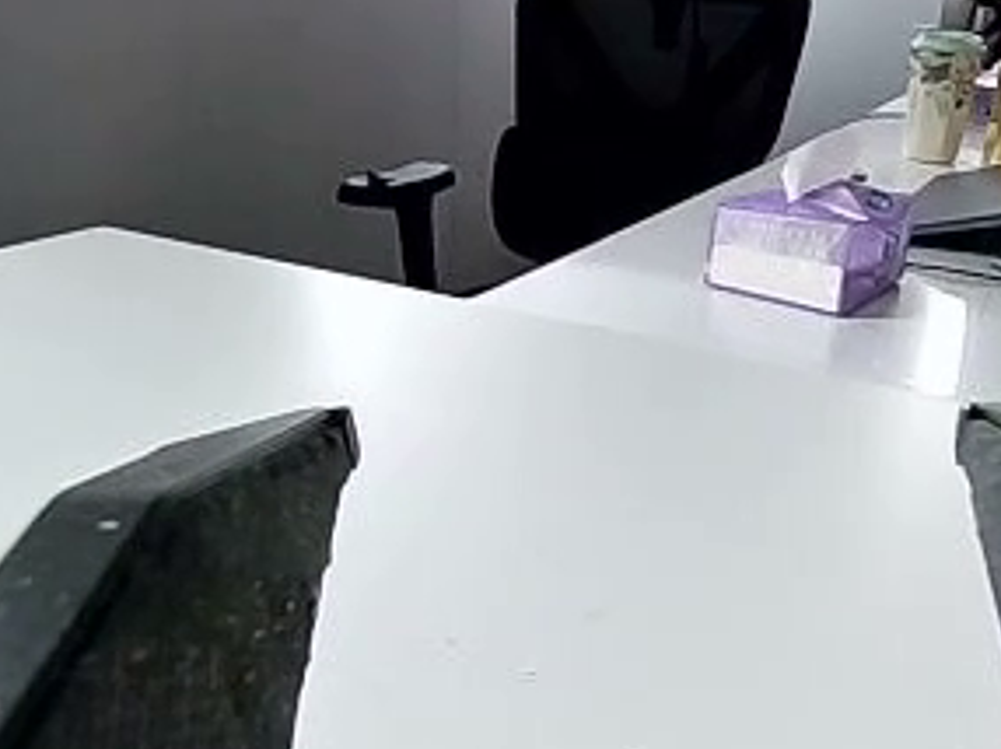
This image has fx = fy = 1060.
Input: The tissue box at column 827, row 246 less wide than 20 centimetres?
Output: Yes.
Input: What is the true length of the tissue box at column 827, row 246, not its size in pixels, in centimeters?
Output: 12.5
